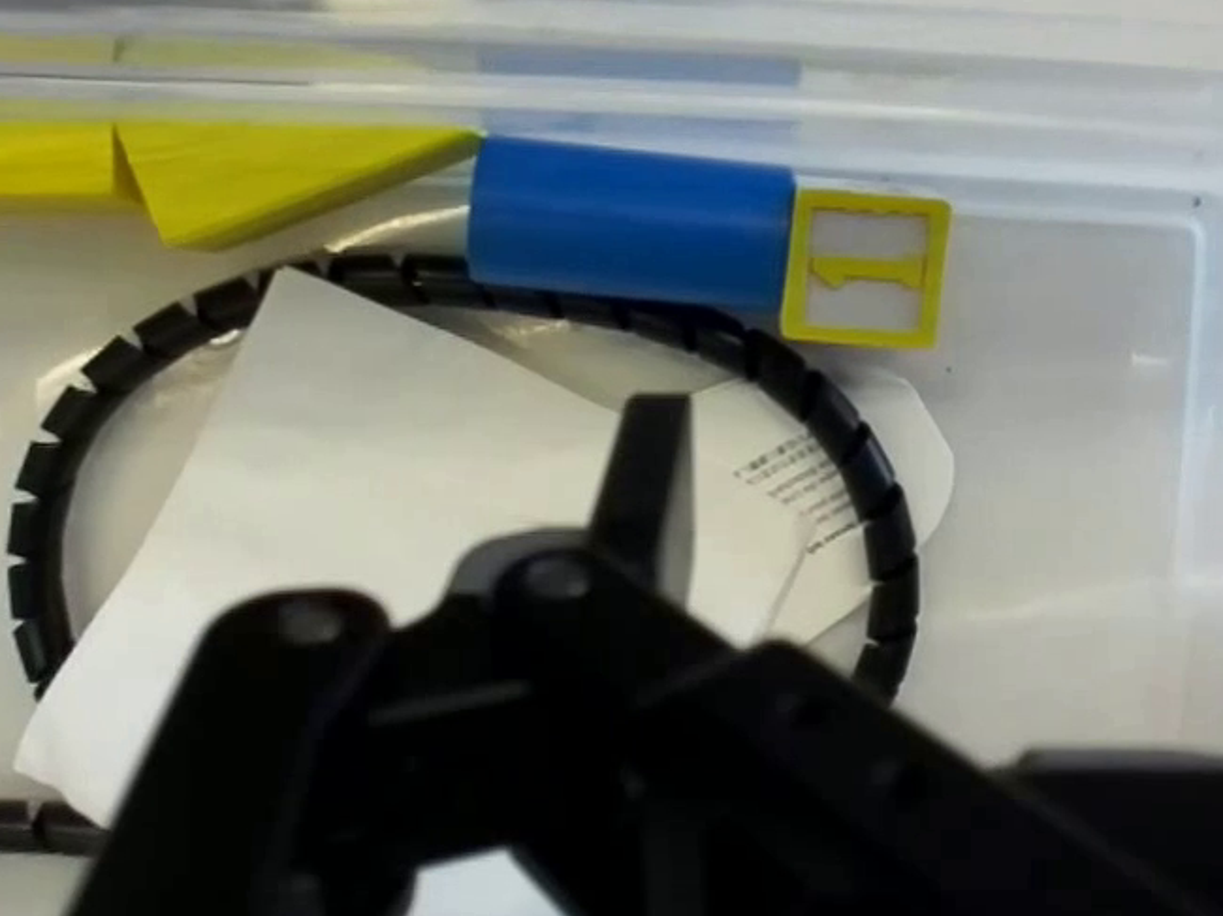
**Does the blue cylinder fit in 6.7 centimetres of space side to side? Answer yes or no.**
Yes

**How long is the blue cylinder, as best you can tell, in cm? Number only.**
5.9

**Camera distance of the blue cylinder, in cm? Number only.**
25.9

